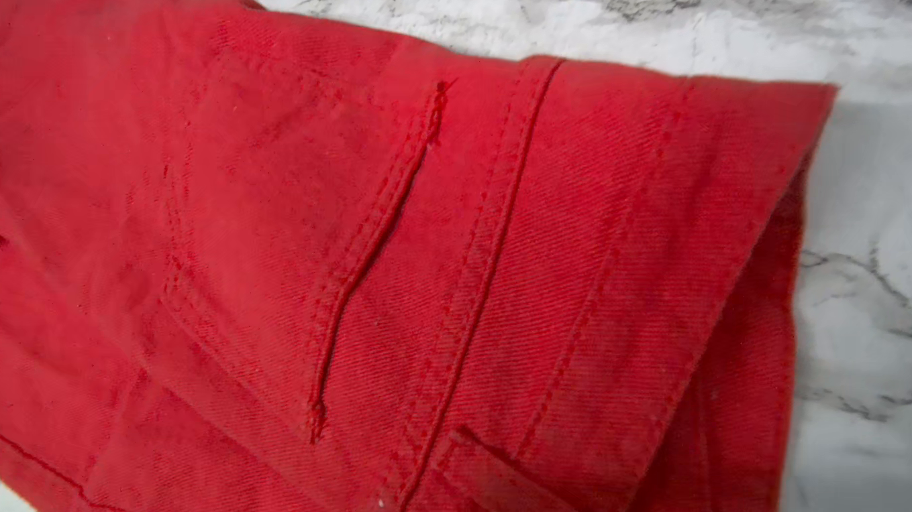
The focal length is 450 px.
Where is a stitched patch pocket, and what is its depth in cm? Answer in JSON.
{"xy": [305, 153], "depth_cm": 16.7}
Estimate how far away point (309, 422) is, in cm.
14.8
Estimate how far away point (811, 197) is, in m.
0.142
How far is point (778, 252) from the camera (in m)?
0.132
